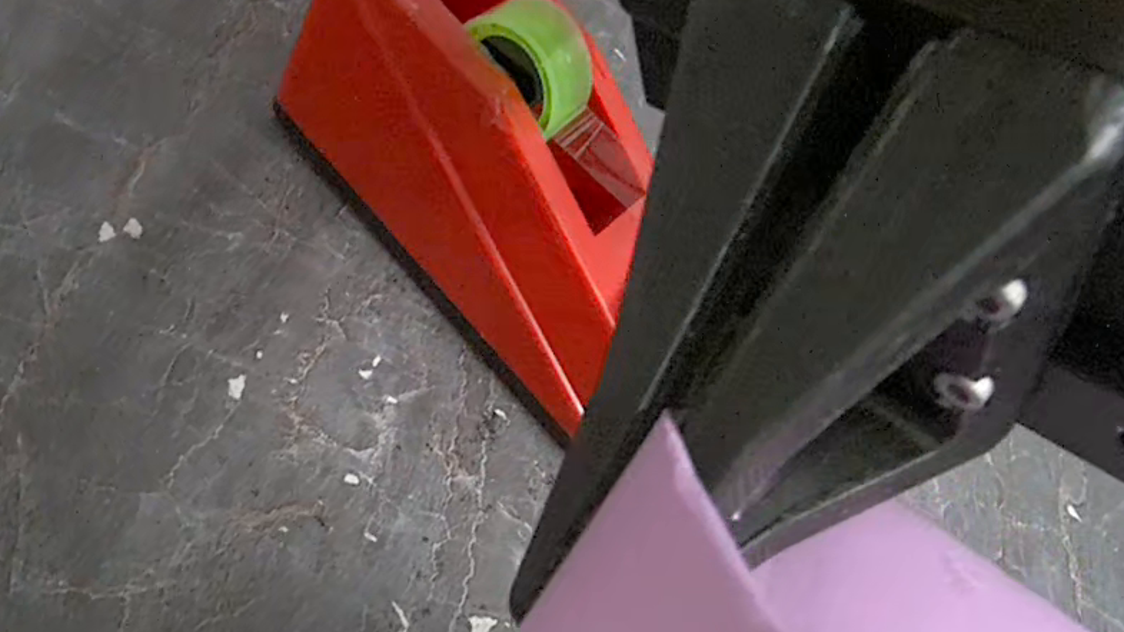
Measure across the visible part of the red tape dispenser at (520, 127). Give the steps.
True size ≈ 7.8 cm
Opposite edges: (392, 239), (602, 57)
Size in pixels = √((602 − 392)² + (239 − 57)²) = 278 px
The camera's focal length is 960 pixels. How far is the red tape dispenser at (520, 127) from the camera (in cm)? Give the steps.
Distance = focal length × true size ÷ size in pixels = 960 × 7.8 ÷ 278 = 26.9 cm
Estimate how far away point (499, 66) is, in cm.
25.7
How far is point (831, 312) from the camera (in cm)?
10.1
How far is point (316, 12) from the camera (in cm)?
26.9
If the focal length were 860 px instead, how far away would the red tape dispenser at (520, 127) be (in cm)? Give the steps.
Distance = focal length × true size ÷ size in pixels = 860 × 7.8 ÷ 278 = 24.1 cm
